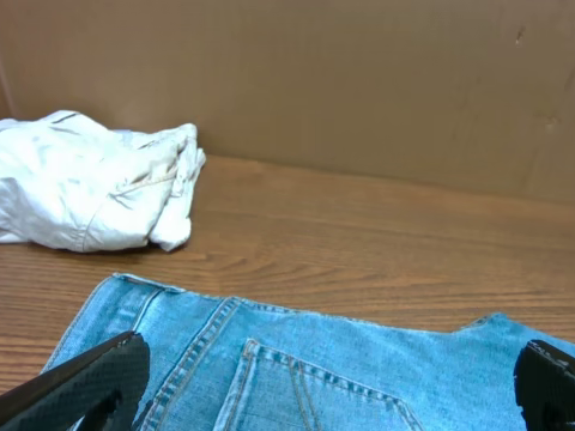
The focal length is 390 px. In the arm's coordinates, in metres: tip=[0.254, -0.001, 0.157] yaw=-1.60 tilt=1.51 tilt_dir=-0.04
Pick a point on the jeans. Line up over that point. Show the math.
Jeans: pixel (264, 366)
Where the gripper would land: below the image
Offset right in the image ≈ -0.023 m
Offset up in the image ≈ 0.118 m
Image right, in the arm's axes = (cos(yaw), sin(yaw)) = (cos(-1.60), sin(-1.60)) = (-0.029, -1.000)
Image up, in the arm's axes = (-sin(yaw), cos(yaw)) = (1.000, -0.029)
Move = offset right × image right + offset up × image up = -0.023 × (-0.029, -1.000) + 0.118 × (1.000, -0.029) = (0.119, 0.020) m
Goal = tip + move = (0.254, -0.001) + (0.119, 0.020) = (0.373, 0.019) m
Length of the move = √(0.119² + 0.020²) = 0.121 m
Lined up before the move (within 0.02 m)? 0.121 ≥ 0.02, so no
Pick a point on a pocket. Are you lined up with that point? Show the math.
Pocket: pixel (288, 395)
Where the gripper would land: below the image
Offset right in the image ≈ -0.005 m
Offset up in the image ≈ 0.097 m
Image right, in the arm's axes = (cos(yaw), sin(yaw)) = (cos(-1.60), sin(-1.60)) = (-0.029, -1.000)
Image up, in the arm's axes = (-sin(yaw), cos(yaw)) = (1.000, -0.029)
Move = offset right × image right + offset up × image up = -0.005 × (-0.029, -1.000) + 0.097 × (1.000, -0.029) = (0.097, 0.002) m
Goal = tip + move = (0.254, -0.001) + (0.097, 0.002) = (0.351, 0.001) m
Length of the move = √(0.097² + 0.002²) = 0.097 m
Lined up (within 0.02 m)? 0.097 ≥ 0.02, so no
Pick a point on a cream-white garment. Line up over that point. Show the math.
Cream-white garment: pixel (68, 184)
Where the gripper would land: below the image
Offset right in the image ≈ -0.234 m
Offset up in the image ≈ 0.261 m
Image right, in the arm's axes = (cos(yaw), sin(yaw)) = (cos(-1.60), sin(-1.60)) = (-0.029, -1.000)
Image up, in the arm's axes = (-sin(yaw), cos(yaw)) = (1.000, -0.029)
Move = offset right × image right + offset up × image up = -0.234 × (-0.029, -1.000) + 0.261 × (1.000, -0.029) = (0.268, 0.226) m
Goal = tip + move = (0.254, -0.001) + (0.268, 0.226) = (0.522, 0.225) m
Length of the move = √(0.268² + 0.226²) = 0.351 m
Lined up before the move (within 0.02 m)? 0.351 ≥ 0.02, so no
